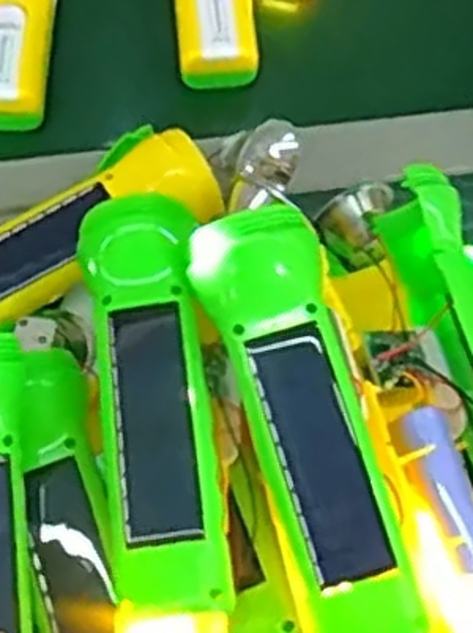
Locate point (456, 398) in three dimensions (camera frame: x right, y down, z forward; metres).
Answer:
(0.090, 0.033, 0.422)

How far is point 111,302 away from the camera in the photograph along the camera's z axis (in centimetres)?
40.1

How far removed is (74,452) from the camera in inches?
16.12

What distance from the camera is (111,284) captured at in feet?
1.312

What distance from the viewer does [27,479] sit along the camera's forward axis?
1.321 feet

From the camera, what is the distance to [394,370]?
0.414 metres

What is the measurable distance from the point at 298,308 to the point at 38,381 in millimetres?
116

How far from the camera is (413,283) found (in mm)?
443

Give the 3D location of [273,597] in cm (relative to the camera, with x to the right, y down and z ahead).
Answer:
(1.4, 10.5, 38.5)

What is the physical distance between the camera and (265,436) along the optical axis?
36.9 centimetres

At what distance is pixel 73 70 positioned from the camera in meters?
0.620

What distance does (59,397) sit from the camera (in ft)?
1.387

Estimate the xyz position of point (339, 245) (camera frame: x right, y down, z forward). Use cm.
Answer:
(4.7, -3.3, 46.8)
